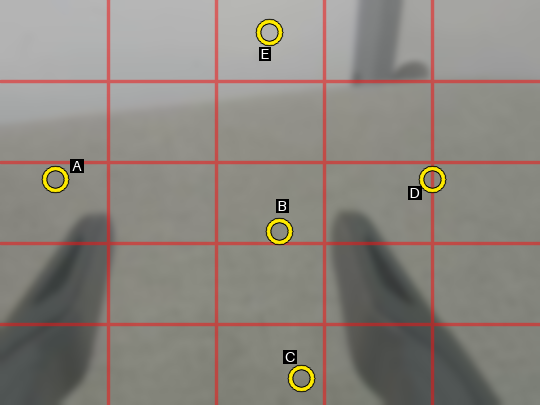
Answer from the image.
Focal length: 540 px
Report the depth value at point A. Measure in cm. 31.2
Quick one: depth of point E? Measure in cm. 55.0
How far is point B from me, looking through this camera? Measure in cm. 28.4
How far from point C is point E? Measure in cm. 40.6
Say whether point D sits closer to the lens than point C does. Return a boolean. False
